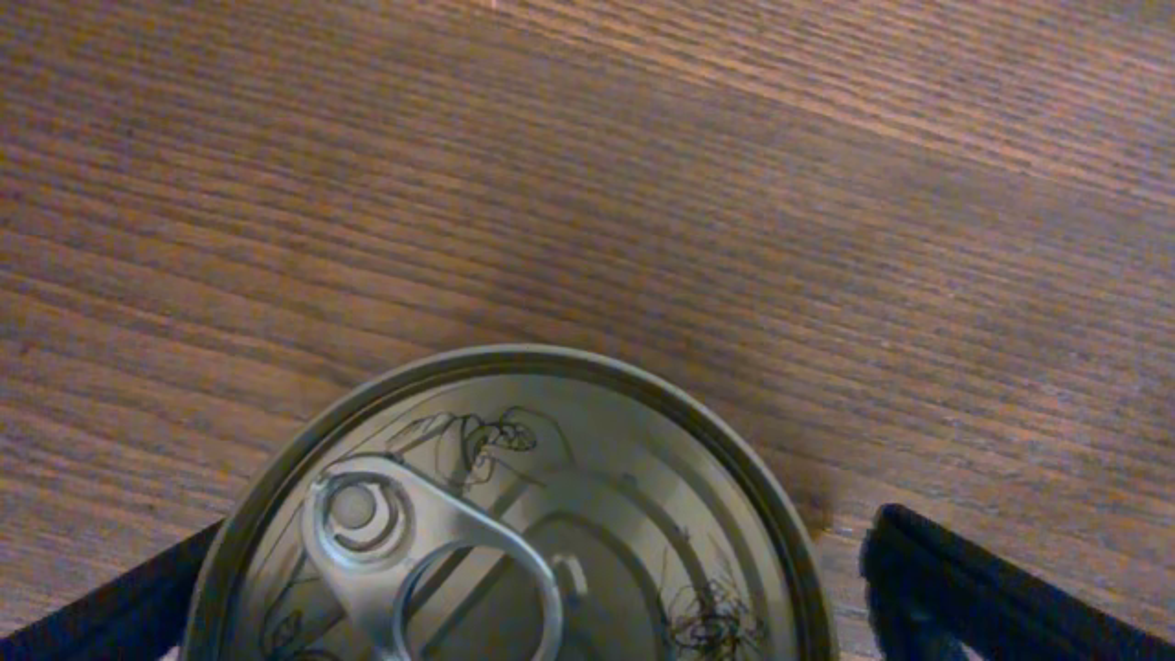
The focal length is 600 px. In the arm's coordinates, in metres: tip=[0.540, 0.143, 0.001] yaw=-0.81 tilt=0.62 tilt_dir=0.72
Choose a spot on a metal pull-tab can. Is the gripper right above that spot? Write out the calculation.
Metal pull-tab can: at (549, 533)
Going straight down, the gripper lands at: (583, 542)
Offset right in the image: about -0.005 m
Offset up in the image: about 0.005 m
Image right, in the arm's axes = (cos(yaw), sin(yaw)) = (cos(-0.81), sin(-0.81)) = (0.689, -0.724)
Image up, in the arm's axes = (-sin(yaw), cos(yaw)) = (0.724, 0.689)
Move = offset right * image right + offset up * image up = -0.005 * (0.689, -0.724) + 0.005 * (0.724, 0.689) = (0.000, 0.007) m
Target = tip + move = (0.540, 0.143) + (0.000, 0.007) = (0.540, 0.150) m
Distance to move = sqrt(0.000^2 + 0.007^2) = 0.007 m
Lined up (within 0.02 m)? 0.007 < 0.02, so yes
